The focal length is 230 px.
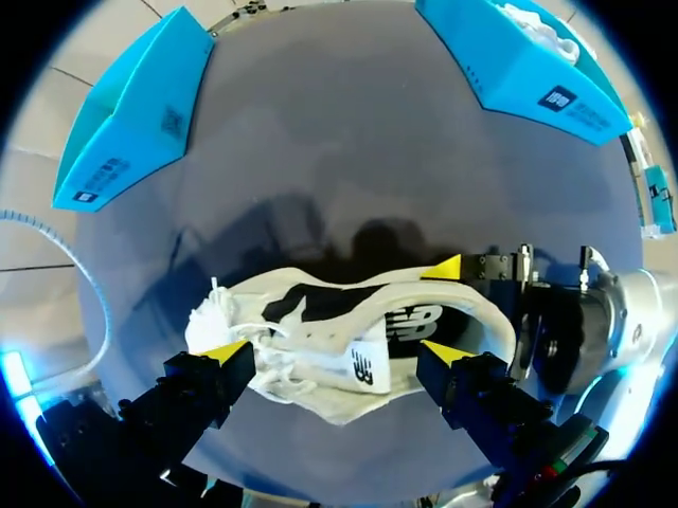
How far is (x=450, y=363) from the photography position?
0.08 m

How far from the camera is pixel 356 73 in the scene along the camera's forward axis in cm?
21.2

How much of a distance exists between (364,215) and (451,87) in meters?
0.22

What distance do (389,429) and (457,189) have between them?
0.968ft

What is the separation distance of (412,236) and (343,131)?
13.5 cm

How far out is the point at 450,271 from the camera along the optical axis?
0.16m

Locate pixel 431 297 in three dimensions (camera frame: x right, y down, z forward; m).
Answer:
(0.061, 0.025, 0.134)

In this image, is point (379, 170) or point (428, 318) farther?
point (379, 170)

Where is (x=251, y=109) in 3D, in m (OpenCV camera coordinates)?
(-0.110, -0.193, 0.227)

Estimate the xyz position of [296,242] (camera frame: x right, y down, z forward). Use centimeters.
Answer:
(-4.1, -1.7, 22.4)

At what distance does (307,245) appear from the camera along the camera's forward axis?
0.22 metres

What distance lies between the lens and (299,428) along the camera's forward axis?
0.23 metres

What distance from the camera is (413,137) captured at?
0.21 m

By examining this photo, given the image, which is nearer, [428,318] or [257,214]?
[428,318]

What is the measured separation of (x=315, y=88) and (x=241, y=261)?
22.9 cm

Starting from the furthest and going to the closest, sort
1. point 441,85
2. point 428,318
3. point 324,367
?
point 441,85 → point 428,318 → point 324,367

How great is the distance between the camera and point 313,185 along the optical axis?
22.1cm

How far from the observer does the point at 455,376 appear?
0.07m

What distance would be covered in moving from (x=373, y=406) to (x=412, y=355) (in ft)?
0.23

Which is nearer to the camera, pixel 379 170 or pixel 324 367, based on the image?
pixel 324 367

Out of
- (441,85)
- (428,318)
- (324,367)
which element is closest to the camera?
(324,367)

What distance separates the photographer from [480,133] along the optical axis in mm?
199

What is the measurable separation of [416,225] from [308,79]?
0.23 m
